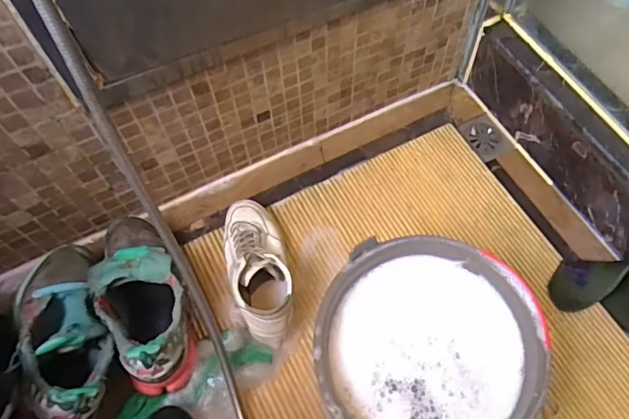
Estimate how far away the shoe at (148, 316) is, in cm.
68.9
